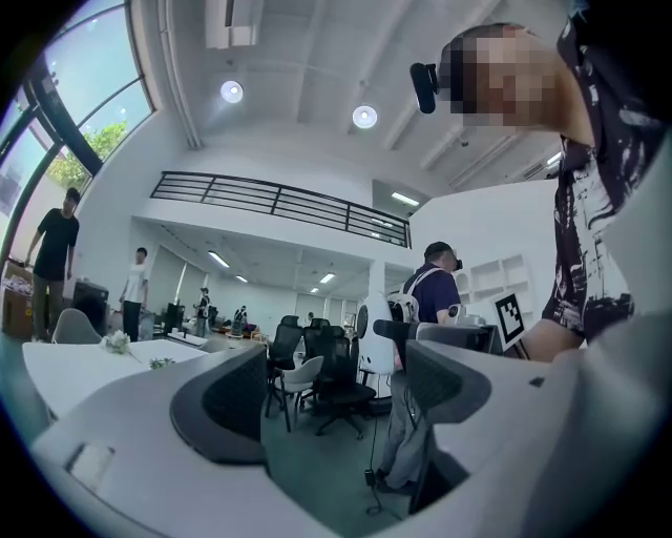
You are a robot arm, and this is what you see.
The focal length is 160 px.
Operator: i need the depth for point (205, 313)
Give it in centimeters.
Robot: It's roughly 383.5 centimeters from the lens.
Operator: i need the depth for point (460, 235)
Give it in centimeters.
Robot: It's roughly 226.0 centimeters from the lens.
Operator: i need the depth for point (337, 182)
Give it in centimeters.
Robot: It's roughly 376.9 centimeters from the lens.
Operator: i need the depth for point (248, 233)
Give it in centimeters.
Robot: It's roughly 252.9 centimeters from the lens.
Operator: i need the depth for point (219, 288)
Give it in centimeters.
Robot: It's roughly 658.6 centimeters from the lens.
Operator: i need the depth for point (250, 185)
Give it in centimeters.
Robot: It's roughly 302.8 centimeters from the lens.
